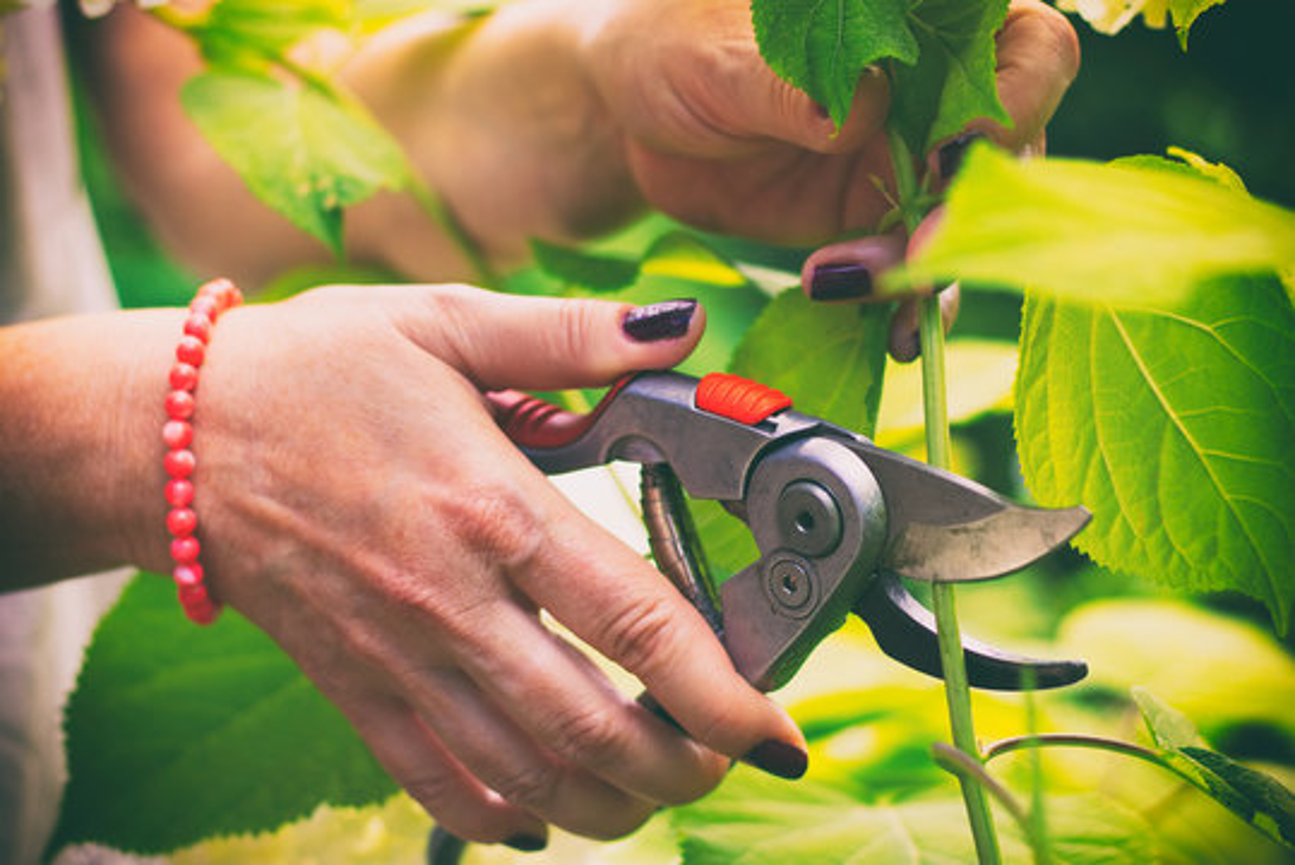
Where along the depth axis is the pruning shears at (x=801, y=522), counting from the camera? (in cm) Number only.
28.2
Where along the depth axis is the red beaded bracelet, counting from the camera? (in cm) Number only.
31.8
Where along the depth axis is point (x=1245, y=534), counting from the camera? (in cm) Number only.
28.2
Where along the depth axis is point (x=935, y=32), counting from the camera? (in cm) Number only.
27.6
